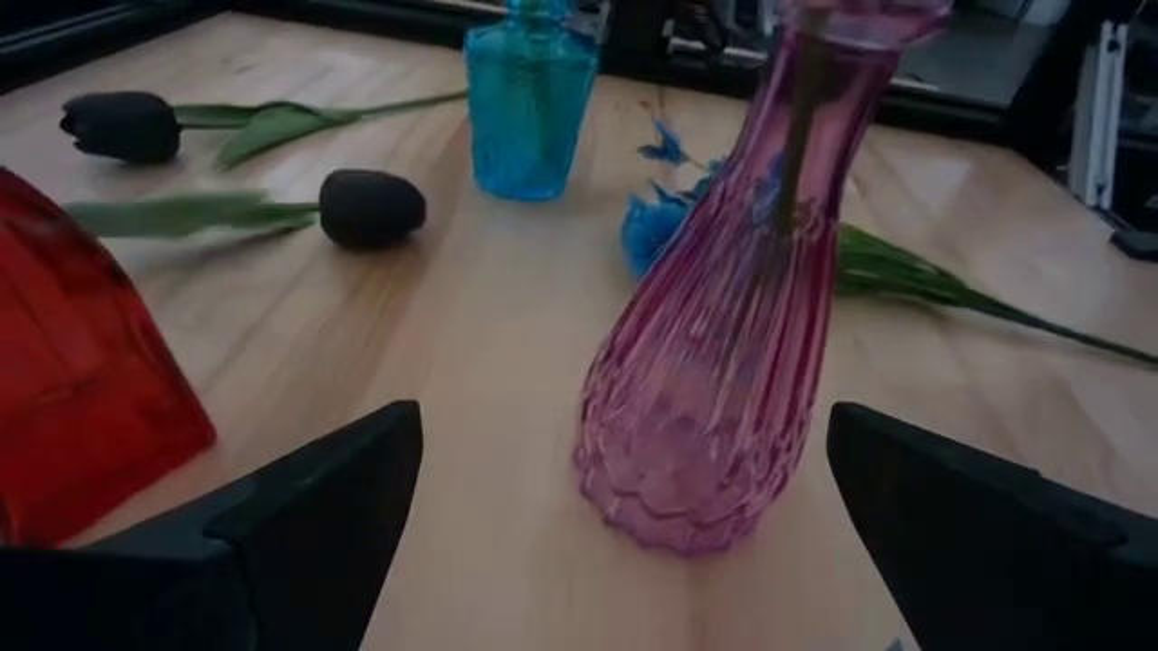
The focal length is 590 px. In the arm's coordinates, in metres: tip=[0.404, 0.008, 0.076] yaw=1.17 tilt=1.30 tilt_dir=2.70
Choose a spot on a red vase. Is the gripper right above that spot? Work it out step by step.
Red vase: at (80, 380)
Where the gripper would land: (578, 635)
Gap right in the image: about -0.129 m
Gap up in the image: about 0.029 m
Image right, in the arm's axes = (cos(yaw), sin(yaw)) = (cos(1.17), sin(1.17)) = (0.390, 0.921)
Image up, in the arm's axes = (-sin(yaw), cos(yaw)) = (-0.921, 0.390)
Move = gap right * image right + gap up * image up = -0.129 * (0.390, 0.921) + 0.029 * (-0.921, 0.390) = (-0.077, -0.107) m
Goal = tip + move = (0.404, 0.008) + (-0.077, -0.107) = (0.327, -0.099) m
Distance to move = sqrt((-0.077)^2 + (-0.107)^2) = 0.132 m
Lined up (within 0.02 m)? 0.132 >= 0.02, so no
